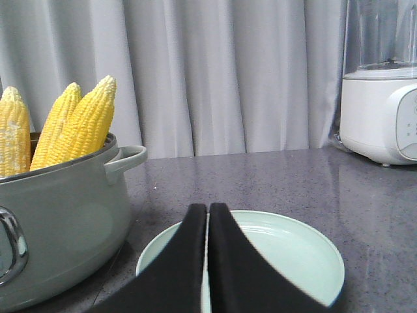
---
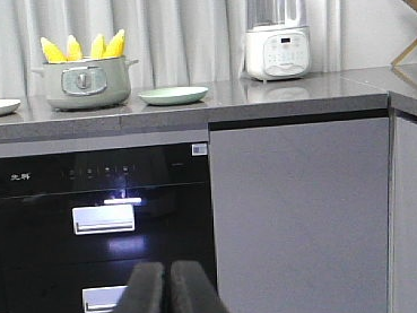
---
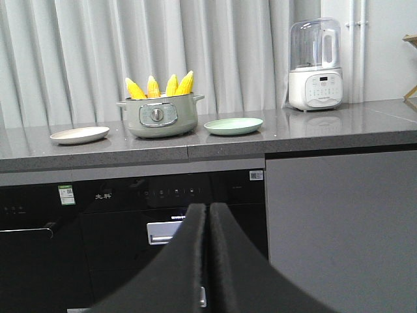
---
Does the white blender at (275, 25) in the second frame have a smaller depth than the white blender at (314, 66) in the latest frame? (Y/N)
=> N
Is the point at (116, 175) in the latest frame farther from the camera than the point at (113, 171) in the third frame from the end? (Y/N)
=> Y
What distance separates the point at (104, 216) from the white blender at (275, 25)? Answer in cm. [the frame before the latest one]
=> 88.4
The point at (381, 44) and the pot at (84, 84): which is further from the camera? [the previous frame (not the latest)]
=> point at (381, 44)
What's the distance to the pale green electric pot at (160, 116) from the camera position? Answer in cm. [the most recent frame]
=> 102.5
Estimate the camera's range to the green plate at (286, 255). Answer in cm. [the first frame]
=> 35.2
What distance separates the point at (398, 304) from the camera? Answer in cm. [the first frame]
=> 28.8
